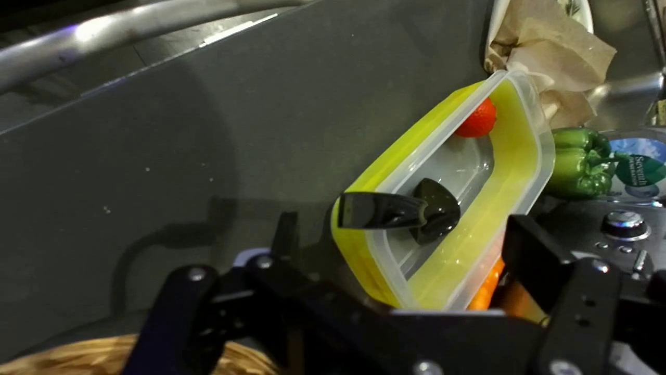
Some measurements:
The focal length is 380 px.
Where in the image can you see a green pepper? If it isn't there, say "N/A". 577,162
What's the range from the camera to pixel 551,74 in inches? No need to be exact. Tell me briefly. Approximately 15 inches.
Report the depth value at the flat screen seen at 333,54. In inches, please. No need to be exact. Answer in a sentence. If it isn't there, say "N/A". N/A
